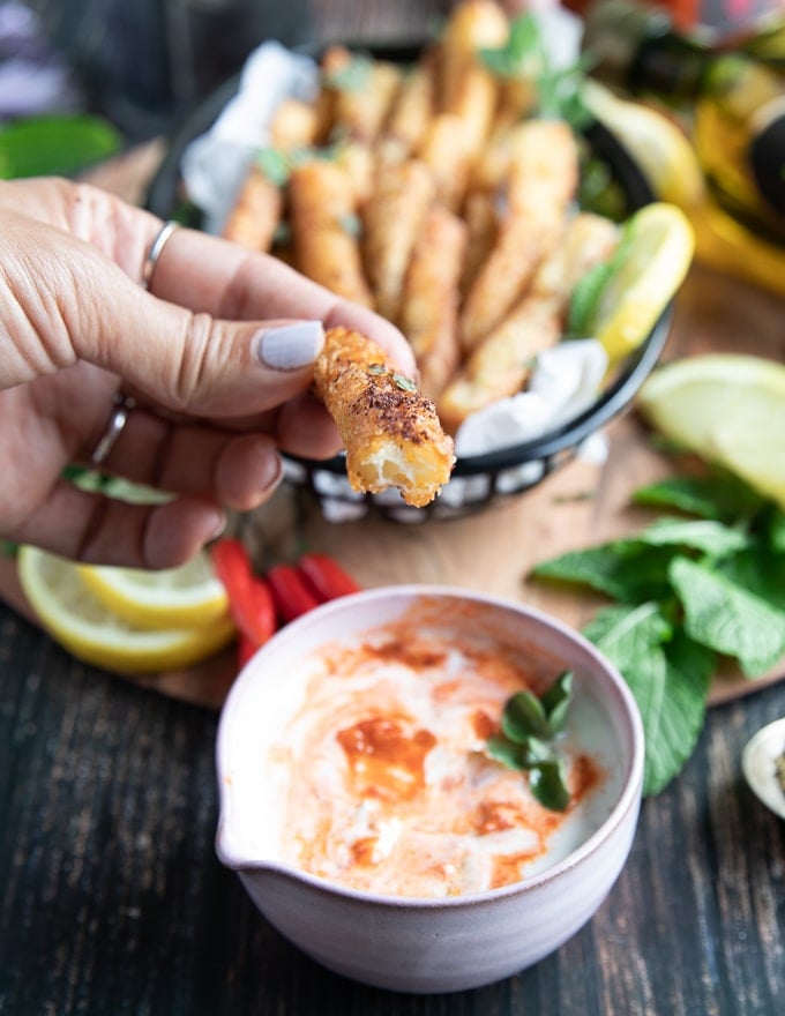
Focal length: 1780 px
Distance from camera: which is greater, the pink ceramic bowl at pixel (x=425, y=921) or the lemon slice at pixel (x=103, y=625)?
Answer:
lemon slice
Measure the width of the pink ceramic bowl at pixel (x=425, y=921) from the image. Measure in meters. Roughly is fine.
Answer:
0.11
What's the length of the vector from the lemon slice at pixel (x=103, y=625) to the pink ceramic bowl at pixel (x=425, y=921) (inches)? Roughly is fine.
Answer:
7
